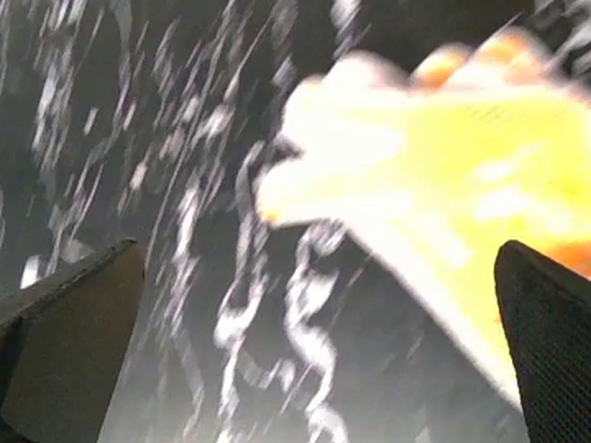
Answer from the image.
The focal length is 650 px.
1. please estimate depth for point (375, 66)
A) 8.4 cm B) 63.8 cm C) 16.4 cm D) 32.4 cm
D) 32.4 cm
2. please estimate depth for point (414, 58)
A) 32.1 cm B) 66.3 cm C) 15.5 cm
A) 32.1 cm
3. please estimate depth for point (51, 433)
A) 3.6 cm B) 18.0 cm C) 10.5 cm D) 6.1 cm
C) 10.5 cm
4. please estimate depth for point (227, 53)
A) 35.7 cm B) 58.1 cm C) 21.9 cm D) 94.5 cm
A) 35.7 cm
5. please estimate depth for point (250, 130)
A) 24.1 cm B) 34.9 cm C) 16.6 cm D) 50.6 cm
B) 34.9 cm
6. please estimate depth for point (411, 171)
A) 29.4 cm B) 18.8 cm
A) 29.4 cm
